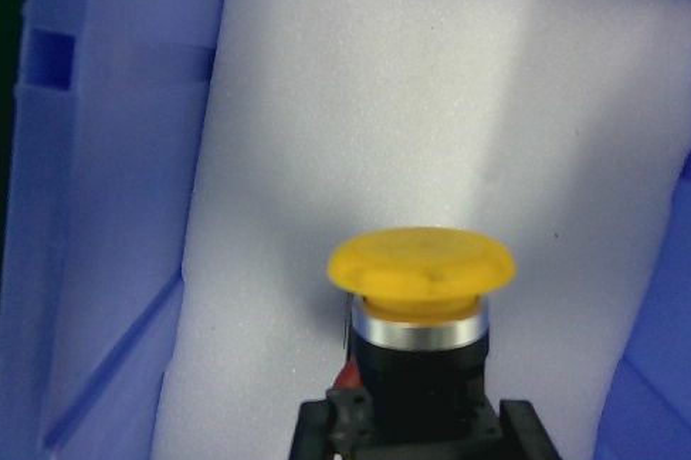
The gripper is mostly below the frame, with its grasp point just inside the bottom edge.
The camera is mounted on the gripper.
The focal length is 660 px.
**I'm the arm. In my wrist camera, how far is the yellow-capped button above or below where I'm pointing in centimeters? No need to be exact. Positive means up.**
+4

